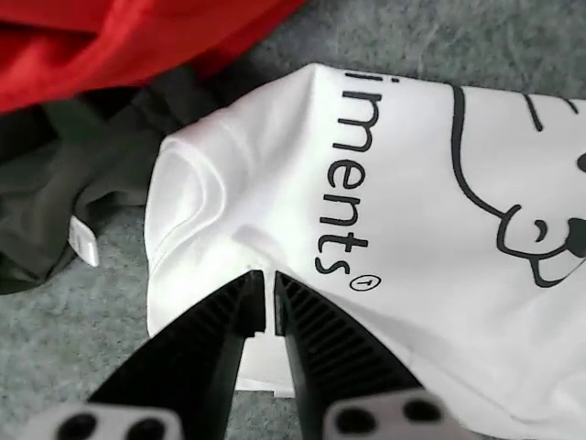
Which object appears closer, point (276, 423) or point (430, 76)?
point (430, 76)

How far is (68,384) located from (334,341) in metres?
0.144

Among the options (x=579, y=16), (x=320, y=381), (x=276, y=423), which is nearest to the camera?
(x=320, y=381)

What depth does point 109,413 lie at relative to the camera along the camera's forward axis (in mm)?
73

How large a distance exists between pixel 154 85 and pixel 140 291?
0.082m

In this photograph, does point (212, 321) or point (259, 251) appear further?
point (259, 251)

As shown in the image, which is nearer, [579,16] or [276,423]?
[579,16]

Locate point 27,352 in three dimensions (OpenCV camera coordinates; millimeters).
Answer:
(-109, 59, 178)

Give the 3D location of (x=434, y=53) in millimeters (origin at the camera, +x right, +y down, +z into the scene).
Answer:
(51, -54, 140)

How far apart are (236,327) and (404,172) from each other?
0.239 feet

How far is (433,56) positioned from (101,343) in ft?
0.558

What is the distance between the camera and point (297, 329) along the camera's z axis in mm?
104

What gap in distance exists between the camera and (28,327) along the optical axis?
173 mm

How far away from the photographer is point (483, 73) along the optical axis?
0.469 ft

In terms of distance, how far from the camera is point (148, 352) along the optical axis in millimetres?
93

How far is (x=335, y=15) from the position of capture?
5.29 inches

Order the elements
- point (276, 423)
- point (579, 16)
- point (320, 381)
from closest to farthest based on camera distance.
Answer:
point (320, 381) → point (579, 16) → point (276, 423)

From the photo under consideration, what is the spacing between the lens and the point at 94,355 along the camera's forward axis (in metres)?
0.179

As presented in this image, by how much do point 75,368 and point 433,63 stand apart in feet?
0.613

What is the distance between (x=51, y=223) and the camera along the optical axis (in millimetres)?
150

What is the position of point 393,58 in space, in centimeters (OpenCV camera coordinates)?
(3.7, -5.2, 14.0)

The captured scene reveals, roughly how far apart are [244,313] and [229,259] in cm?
3.2

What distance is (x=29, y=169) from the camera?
0.144 meters
